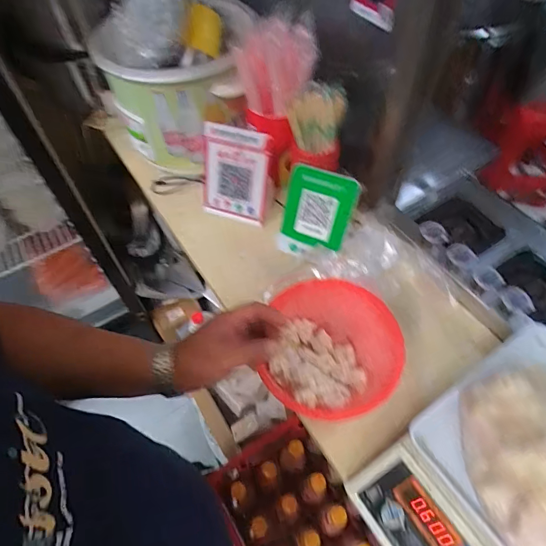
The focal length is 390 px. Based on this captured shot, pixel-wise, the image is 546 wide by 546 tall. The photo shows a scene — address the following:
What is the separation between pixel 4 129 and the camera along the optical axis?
0.809m

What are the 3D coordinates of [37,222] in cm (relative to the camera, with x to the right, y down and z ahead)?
(-66.2, -14.3, 109.7)

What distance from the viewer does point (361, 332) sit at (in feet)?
1.983

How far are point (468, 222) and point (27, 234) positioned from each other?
4.050 ft

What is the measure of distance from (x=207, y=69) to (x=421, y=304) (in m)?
0.507

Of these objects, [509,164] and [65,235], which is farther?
[509,164]

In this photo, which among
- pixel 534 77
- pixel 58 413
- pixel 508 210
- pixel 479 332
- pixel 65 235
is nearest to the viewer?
pixel 58 413

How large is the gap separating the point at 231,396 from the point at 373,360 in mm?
611

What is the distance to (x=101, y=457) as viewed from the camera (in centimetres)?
39.5

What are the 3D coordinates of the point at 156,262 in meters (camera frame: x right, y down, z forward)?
(-0.427, -0.038, 1.426)

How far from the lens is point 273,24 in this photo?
0.602 m

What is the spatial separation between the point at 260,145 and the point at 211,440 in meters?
1.043

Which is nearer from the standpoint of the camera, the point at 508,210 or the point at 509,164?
the point at 508,210

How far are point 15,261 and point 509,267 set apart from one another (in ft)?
4.326

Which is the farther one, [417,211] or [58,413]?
[417,211]

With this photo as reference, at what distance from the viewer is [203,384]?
428mm

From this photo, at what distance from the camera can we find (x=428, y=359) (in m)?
0.606

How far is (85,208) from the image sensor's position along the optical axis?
3.455ft

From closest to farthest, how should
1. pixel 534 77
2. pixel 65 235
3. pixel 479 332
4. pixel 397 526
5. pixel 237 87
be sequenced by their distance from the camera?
1. pixel 397 526
2. pixel 479 332
3. pixel 237 87
4. pixel 65 235
5. pixel 534 77

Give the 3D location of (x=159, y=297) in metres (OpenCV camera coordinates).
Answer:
(-0.395, 0.085, 1.359)

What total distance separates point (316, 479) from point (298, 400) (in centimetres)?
26.5

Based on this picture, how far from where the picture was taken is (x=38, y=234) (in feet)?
3.752

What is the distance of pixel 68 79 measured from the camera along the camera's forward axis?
91.6 cm
